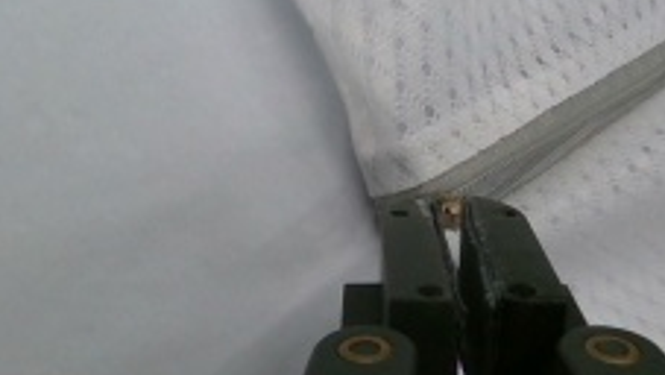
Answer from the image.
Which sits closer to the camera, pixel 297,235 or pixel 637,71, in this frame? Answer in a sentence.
Pixel 297,235 is closest.
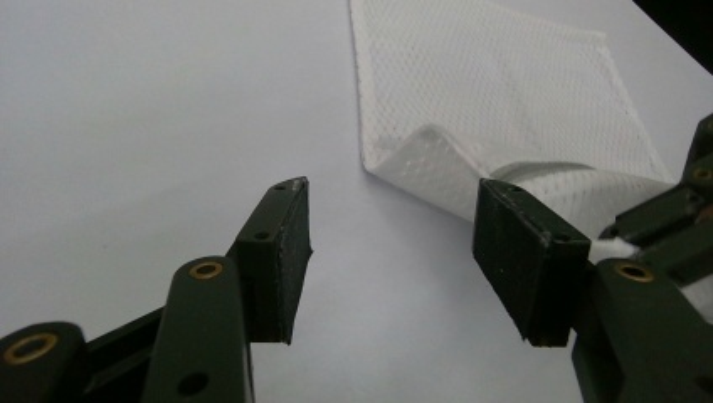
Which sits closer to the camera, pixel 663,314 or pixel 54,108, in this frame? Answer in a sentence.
Pixel 663,314 is closest.
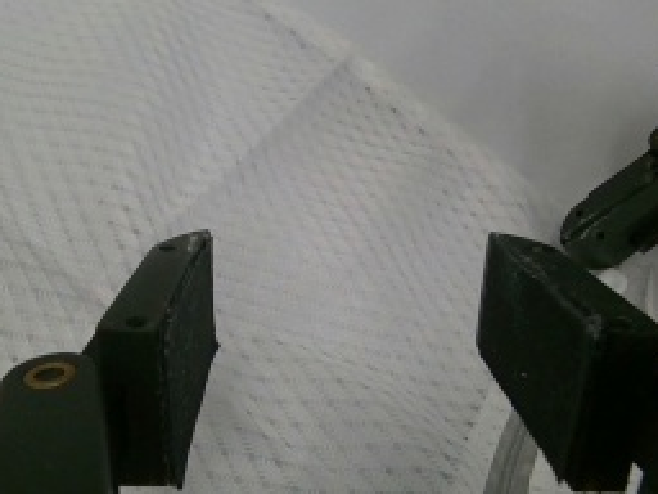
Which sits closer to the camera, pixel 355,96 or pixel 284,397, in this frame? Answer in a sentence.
Pixel 284,397 is closest.
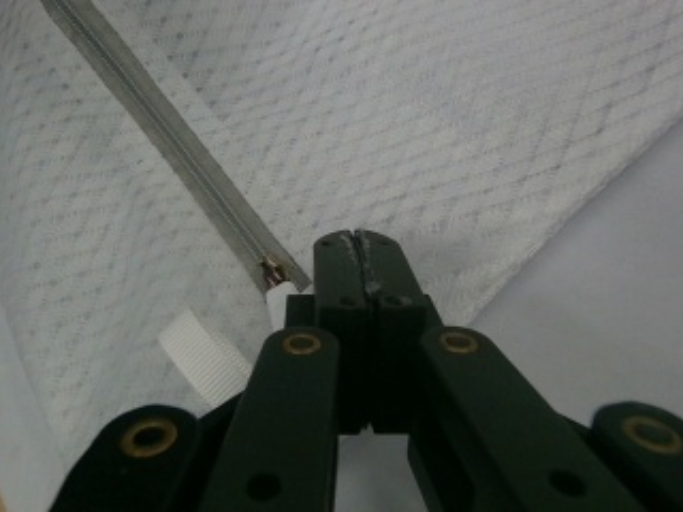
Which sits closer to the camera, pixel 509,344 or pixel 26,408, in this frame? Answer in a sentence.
Pixel 509,344 is closest.
